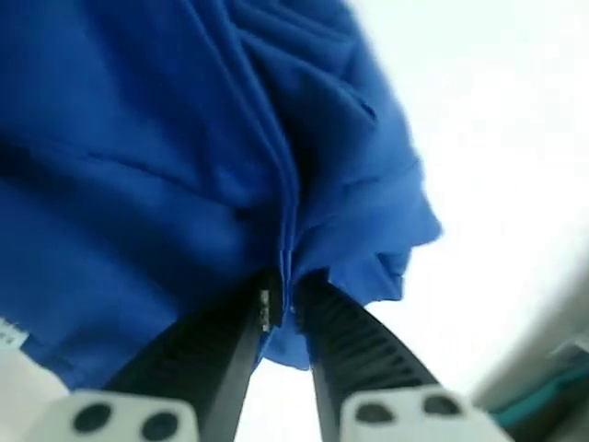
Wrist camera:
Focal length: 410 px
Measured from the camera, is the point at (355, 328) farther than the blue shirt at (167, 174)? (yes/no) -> No.
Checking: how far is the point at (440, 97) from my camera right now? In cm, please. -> I'd say 12.3 centimetres.
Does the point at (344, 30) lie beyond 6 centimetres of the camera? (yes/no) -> Yes.
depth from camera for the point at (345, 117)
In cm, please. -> Depth: 11.5 centimetres.
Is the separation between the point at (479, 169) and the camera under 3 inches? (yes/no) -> No.
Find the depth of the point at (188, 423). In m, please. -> I'd say 0.071 metres.
